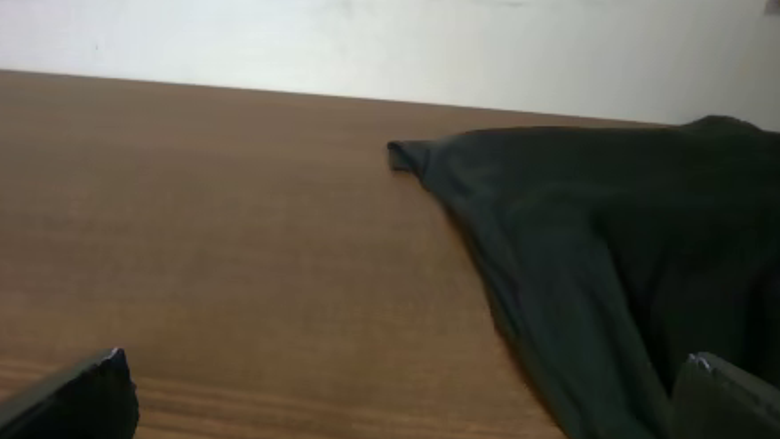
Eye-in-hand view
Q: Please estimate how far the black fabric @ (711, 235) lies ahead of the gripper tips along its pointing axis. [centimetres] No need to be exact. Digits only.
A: 28
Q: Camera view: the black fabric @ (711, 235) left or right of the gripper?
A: right
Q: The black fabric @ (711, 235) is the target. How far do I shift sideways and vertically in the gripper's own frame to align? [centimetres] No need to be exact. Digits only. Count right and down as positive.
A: 22, 14
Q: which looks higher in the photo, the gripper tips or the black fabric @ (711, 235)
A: the black fabric @ (711, 235)
